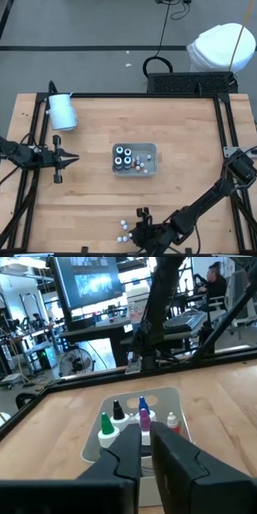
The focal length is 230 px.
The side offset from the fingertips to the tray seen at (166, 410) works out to 7 cm to the right.
